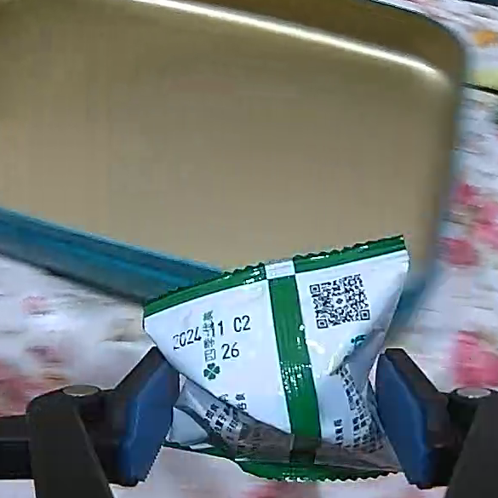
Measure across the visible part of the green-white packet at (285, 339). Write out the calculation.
True span ≈ 5.0 cm
Edge pixels: (270, 263), (313, 479)
Apparent span = √((313 - 270)² + (479 - 263)²) = 220 px
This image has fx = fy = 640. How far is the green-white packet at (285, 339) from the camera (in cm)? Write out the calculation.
Depth = focal length · true span / apparent span = 640 · 5.0 / 220 = 14.5 cm
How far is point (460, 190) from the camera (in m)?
0.30
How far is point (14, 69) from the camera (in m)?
0.34
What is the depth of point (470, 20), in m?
0.38
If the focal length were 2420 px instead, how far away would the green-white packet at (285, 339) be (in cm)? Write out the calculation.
Depth = focal length · true span / apparent span = 2420 · 5.0 / 220 = 55.0 cm
